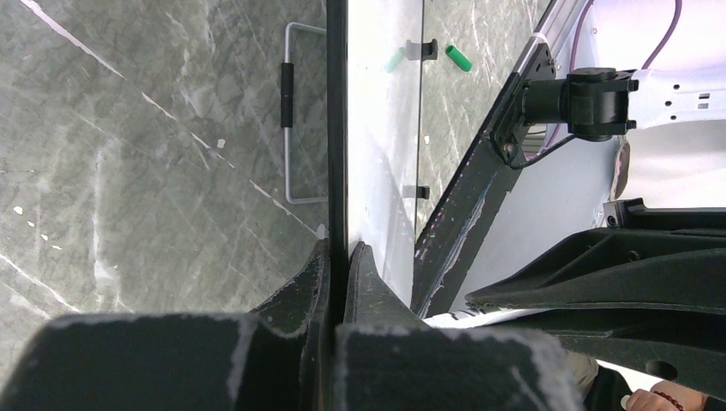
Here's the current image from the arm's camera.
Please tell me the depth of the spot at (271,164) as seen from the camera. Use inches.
That's 12.5 inches.
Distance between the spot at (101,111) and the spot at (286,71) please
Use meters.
Approximately 0.138 meters.
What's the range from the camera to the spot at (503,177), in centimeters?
It's 56.4 centimeters away.
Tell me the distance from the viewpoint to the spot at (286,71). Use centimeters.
Its depth is about 30.9 centimeters.
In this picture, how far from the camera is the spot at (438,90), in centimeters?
44.2 centimeters or so.
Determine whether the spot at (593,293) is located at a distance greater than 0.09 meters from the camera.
Yes.
